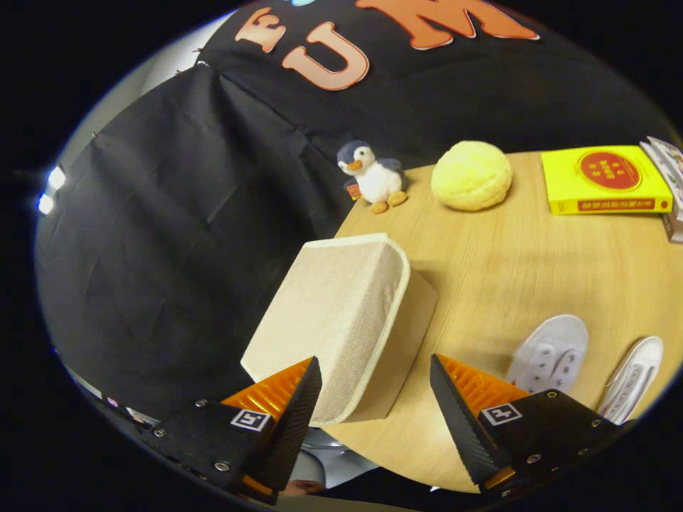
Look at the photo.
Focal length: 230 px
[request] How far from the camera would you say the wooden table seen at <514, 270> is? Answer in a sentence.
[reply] The z-distance from the camera to the wooden table seen at <514, 270> is 28.4 centimetres.
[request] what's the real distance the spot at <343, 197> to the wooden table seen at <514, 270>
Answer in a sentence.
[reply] The spot at <343, 197> and the wooden table seen at <514, 270> sit about 89.9 centimetres from each other.
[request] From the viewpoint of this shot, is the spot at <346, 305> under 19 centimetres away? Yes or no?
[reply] No.
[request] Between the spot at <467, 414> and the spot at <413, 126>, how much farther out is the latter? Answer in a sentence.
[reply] The depth offset of the spot at <413, 126> relative to the spot at <467, 414> is 54.1 centimetres.
